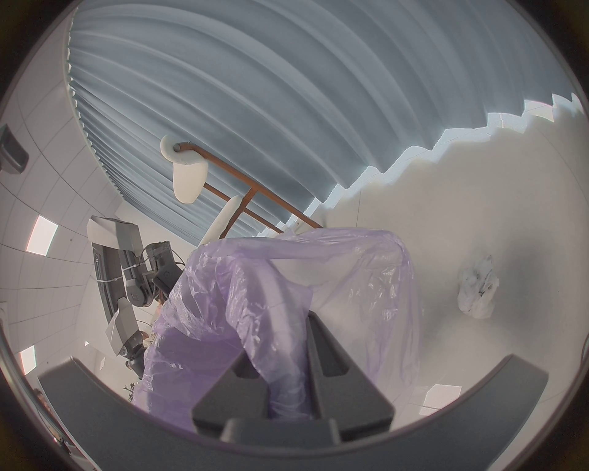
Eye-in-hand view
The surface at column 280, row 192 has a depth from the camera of 936 millimeters.
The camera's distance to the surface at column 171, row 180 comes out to 1262 millimeters.
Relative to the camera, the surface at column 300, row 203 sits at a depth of 986 millimeters.
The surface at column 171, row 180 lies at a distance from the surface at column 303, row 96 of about 1450 millimeters.
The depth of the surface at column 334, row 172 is 681 millimeters.
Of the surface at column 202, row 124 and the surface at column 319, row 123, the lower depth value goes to the surface at column 319, row 123.
